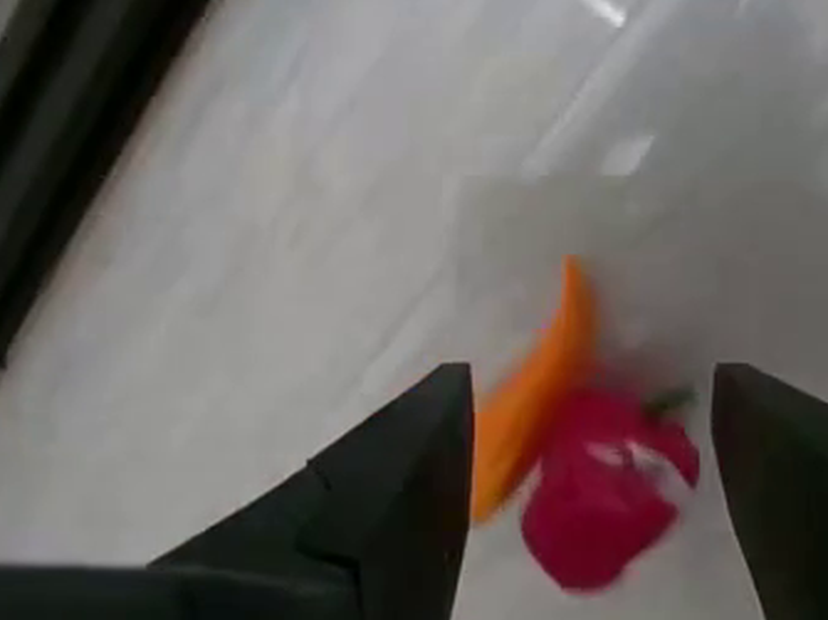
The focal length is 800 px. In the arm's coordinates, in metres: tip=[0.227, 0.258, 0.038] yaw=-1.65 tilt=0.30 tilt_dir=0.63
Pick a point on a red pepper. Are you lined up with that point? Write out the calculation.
Red pepper: pixel (616, 463)
Going straight down, the gripper lands at: (624, 352)
Gap right in the image ~ 0.000 m
Gap up in the image ~ -0.014 m
Image right, in the arm's axes = (cos(yaw), sin(yaw)) = (cos(-1.65), sin(-1.65)) = (-0.079, -0.997)
Image up, in the arm's axes = (-sin(yaw), cos(yaw)) = (0.997, -0.079)
Move = gap right * image right + gap up * image up = 0.000 * (-0.079, -0.997) + (-0.014) * (0.997, -0.079) = (-0.014, 0.001) m
Target = tip + move = (0.227, 0.258) + (-0.014, 0.001) = (0.213, 0.259) m
Length of the move = sqrt((-0.014)**2 + 0.001**2) = 0.014 m
Lined up (within 0.02 m)? 0.014 < 0.02, so yes
